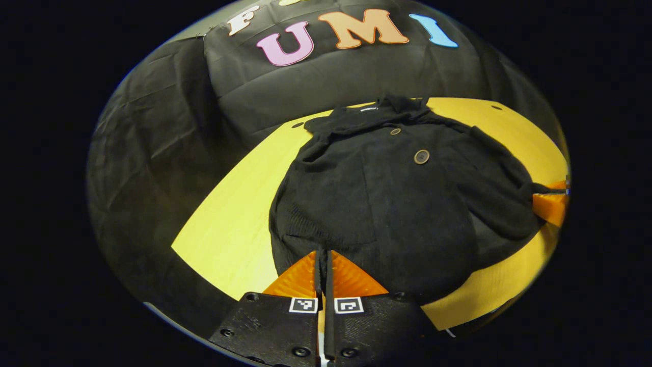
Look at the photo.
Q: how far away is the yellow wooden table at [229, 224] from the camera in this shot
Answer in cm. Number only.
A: 22.1
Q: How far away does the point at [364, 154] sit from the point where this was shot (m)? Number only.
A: 0.227
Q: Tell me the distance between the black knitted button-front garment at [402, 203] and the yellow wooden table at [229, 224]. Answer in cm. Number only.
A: 24.9
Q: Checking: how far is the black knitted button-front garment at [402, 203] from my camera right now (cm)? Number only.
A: 14.5
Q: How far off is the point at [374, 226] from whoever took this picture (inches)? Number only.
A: 5.5
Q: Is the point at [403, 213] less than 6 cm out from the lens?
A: No
